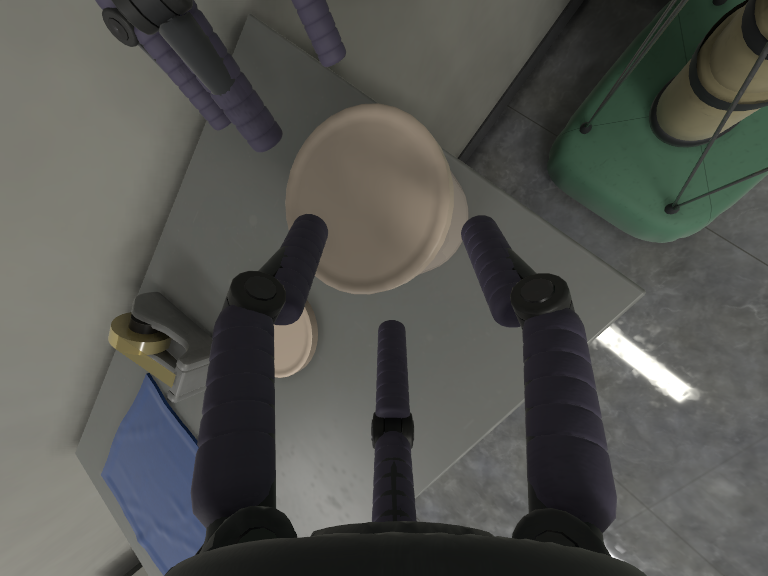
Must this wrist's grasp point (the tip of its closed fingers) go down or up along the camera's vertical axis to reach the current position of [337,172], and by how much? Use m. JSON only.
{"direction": "up", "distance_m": 0.067}

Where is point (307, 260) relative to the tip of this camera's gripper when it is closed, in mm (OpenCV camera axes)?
(-28, -6, -30)

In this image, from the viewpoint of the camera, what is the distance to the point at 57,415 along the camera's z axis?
52.7cm

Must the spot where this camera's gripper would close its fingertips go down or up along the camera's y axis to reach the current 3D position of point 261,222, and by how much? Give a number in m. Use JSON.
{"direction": "up", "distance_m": 0.070}

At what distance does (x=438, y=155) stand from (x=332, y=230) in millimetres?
75

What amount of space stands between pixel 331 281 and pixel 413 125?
10.0 cm

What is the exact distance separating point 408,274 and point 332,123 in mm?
100

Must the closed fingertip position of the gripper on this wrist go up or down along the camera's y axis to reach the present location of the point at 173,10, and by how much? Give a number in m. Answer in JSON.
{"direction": "up", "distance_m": 0.074}

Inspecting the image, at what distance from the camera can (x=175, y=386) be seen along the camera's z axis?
1.175 ft

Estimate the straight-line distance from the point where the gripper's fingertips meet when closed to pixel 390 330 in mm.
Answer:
31

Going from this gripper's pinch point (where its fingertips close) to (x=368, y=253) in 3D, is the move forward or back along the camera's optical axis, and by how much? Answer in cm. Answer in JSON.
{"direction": "forward", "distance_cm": 5.7}

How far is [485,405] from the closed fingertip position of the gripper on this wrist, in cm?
19.3

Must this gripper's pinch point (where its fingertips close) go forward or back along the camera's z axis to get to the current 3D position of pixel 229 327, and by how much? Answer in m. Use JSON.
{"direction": "back", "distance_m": 0.057}

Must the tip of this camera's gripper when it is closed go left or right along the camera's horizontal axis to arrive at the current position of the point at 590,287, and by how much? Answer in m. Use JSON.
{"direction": "right", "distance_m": 0.146}

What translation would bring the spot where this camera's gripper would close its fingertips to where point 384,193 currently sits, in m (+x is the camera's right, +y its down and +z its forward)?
(-0.004, -0.051, 0.049)

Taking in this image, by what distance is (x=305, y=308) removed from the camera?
1.072 feet

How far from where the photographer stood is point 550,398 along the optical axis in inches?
2.46

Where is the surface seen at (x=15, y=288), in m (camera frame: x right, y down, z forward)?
(-0.413, 0.001, 0.355)

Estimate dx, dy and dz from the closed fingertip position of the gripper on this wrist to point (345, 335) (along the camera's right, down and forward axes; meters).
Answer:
(-0.043, 0.051, 0.192)

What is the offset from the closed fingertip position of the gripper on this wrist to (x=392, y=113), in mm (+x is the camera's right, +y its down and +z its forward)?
(1, -92, 41)
